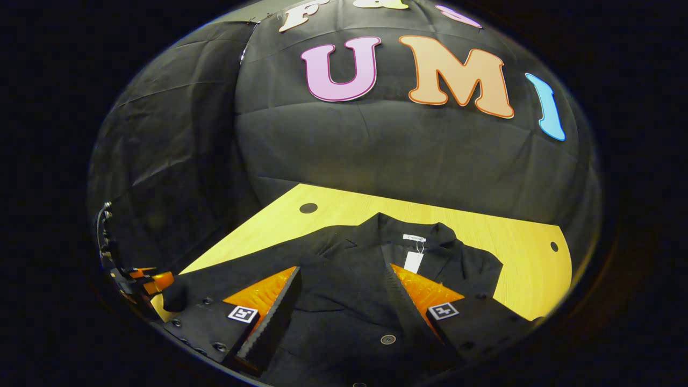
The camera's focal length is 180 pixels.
[request] Between the point at column 452, row 189 and the black jacket at column 376, row 269, which is further from where the shot was taken?
[reply] the point at column 452, row 189
[request] Depth reading at the point at column 343, row 153? A rough figure will do. Spell it out.
[reply] five hundred ninety-four millimetres
[request] How far from the camera would you say the point at column 434, row 287 is? A rough figure will do. Spell it out.
[reply] ninety-seven millimetres
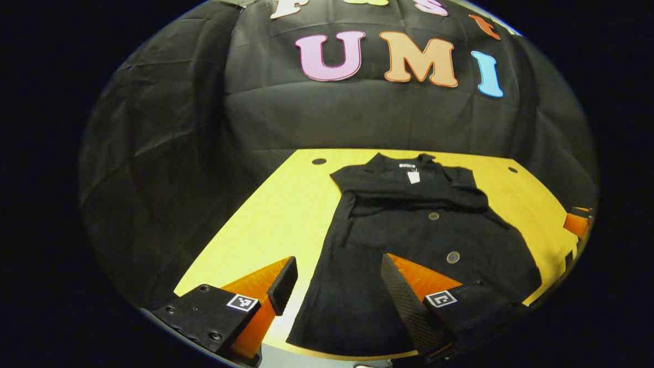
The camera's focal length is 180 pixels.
[request] Between the yellow wooden table at column 292, row 202 and the black buttoned garment at column 417, row 241, which is further from where the shot was taken?
[reply] the yellow wooden table
[request] Depth reading at the point at column 214, row 233? A rough figure will do. Spell it out.
[reply] six hundred twenty-six millimetres
[request] How far from the camera would you say the point at column 451, row 202 is? A rough figure will do. Spell it out.
[reply] two hundred seventy-four millimetres
